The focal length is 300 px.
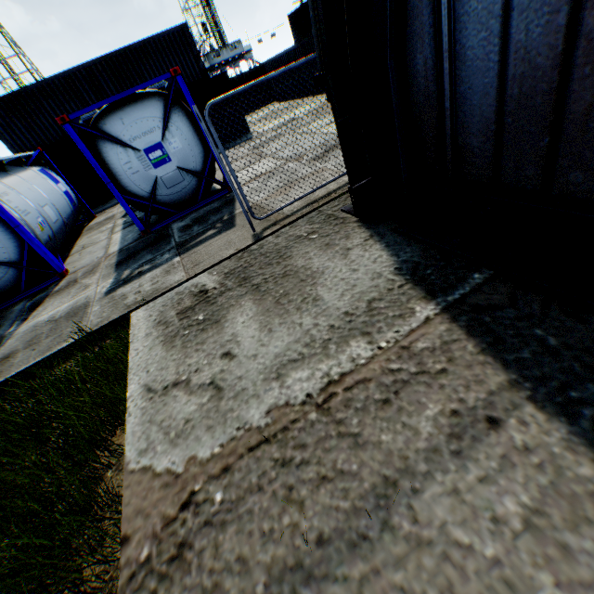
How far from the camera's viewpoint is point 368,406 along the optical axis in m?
1.82

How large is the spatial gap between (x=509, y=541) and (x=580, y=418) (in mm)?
683

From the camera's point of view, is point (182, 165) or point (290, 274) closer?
point (290, 274)

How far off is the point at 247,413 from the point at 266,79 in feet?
16.7

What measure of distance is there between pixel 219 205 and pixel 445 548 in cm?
814

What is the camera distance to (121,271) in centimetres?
675

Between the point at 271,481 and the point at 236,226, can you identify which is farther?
the point at 236,226

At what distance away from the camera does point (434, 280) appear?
2438 millimetres

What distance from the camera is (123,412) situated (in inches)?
126

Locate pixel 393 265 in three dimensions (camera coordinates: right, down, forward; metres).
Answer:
(0.90, -0.29, 2.76)

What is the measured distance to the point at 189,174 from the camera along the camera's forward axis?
824 cm

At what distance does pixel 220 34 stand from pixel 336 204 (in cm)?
7224

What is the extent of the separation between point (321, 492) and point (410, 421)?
0.61 metres

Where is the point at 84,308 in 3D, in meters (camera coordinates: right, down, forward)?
(-4.17, 0.23, 5.84)

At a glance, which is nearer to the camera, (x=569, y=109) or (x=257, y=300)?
(x=569, y=109)

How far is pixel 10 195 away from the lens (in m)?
7.79

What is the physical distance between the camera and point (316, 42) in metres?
2.68

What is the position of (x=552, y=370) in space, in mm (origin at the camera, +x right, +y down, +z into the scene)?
(1394, 402, 1619)

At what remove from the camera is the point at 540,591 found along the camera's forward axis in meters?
1.08

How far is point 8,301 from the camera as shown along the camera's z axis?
7.73 meters

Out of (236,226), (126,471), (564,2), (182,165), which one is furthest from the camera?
(182,165)

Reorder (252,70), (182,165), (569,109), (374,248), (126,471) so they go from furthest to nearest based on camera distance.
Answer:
(252,70) → (182,165) → (374,248) → (126,471) → (569,109)

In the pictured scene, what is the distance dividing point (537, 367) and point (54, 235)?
11.5 meters
